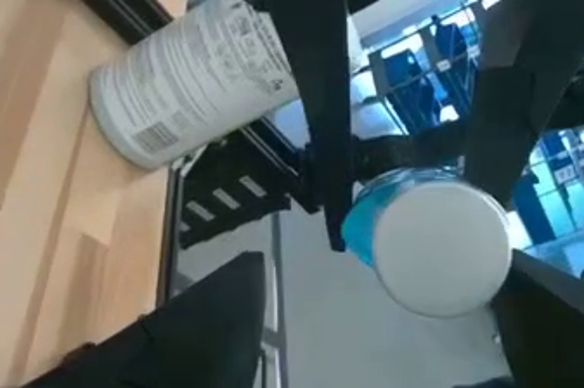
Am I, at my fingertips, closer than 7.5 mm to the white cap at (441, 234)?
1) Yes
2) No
2) No
